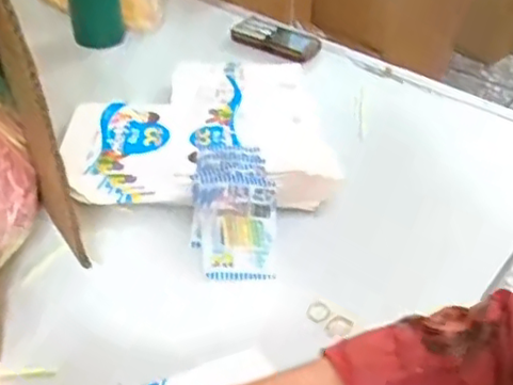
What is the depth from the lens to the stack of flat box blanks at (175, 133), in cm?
77.4
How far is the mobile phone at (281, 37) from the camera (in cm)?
96.4
